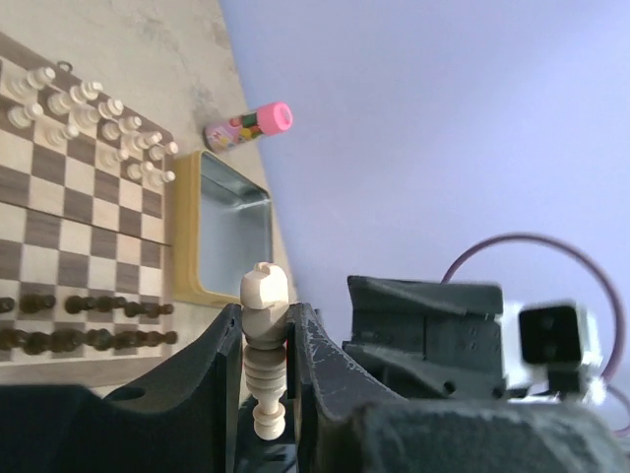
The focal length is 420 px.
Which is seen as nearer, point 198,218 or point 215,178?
point 198,218

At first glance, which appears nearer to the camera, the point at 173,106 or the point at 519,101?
the point at 173,106

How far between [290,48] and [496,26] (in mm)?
342

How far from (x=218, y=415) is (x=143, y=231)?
408 mm

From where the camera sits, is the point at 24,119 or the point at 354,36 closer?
the point at 24,119

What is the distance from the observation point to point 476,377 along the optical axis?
0.26m

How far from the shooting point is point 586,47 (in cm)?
63.3

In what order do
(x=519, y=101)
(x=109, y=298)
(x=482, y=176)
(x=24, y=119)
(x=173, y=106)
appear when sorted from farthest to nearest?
1. (x=482, y=176)
2. (x=519, y=101)
3. (x=173, y=106)
4. (x=109, y=298)
5. (x=24, y=119)

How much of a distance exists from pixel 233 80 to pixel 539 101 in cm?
50.0

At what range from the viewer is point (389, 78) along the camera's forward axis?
73.0cm

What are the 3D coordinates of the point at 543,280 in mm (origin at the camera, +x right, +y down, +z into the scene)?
(386, 74, 731)

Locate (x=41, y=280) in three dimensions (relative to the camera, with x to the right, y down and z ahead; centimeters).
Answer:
(-22.1, 3.5, 32.9)

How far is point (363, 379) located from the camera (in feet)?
0.25

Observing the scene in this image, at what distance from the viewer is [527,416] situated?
0.108 feet

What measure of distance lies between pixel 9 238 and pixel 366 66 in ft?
2.01

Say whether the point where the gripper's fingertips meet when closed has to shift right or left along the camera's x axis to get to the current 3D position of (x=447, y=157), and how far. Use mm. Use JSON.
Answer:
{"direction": "right", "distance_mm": 239}

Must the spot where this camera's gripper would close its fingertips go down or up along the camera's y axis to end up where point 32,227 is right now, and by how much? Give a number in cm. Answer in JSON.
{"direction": "up", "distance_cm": 3.4}

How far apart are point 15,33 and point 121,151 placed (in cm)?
13.6

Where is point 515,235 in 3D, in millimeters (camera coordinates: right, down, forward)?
(336, -2, 726)

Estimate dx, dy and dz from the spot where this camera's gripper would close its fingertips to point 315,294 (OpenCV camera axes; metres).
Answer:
(0.015, 0.093, 0.730)

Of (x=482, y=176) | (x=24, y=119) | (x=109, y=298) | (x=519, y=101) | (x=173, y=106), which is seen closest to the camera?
(x=24, y=119)

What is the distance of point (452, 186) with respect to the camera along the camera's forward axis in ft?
2.42

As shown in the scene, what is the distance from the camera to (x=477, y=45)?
2.222ft

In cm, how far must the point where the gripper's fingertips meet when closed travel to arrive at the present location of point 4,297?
26.3

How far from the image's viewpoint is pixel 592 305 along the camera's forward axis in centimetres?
71.9

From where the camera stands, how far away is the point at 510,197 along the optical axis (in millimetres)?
714

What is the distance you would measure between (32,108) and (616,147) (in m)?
0.75
